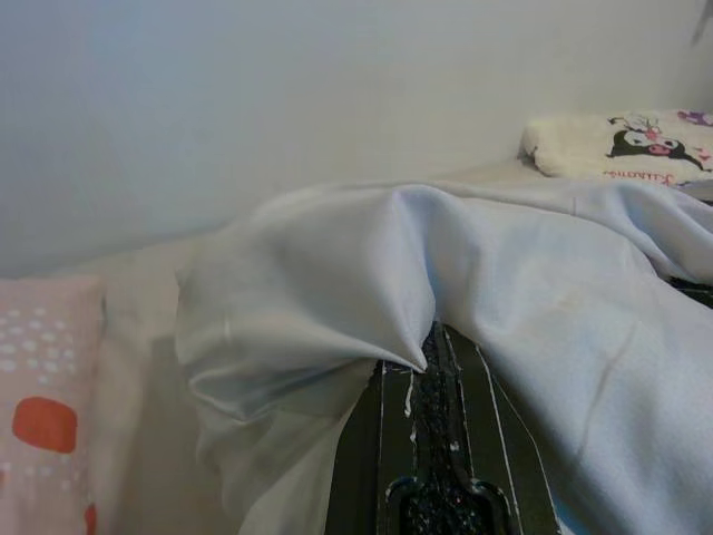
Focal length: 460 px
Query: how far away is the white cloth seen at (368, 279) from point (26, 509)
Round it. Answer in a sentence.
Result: My estimate is 17 in.
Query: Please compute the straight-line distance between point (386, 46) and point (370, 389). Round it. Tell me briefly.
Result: About 33 in, straight-line.
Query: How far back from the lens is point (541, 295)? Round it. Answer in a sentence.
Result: That's 4 in.
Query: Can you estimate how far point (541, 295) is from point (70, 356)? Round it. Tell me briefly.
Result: Roughly 21 in.
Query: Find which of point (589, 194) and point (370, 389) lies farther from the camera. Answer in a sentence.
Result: Point (589, 194) lies farther out.
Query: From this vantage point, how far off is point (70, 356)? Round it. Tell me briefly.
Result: Somewhere near 20 in.
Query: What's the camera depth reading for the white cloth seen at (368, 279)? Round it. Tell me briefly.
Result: About 4 in.
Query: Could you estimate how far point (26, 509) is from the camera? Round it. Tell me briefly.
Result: Close to 14 in.
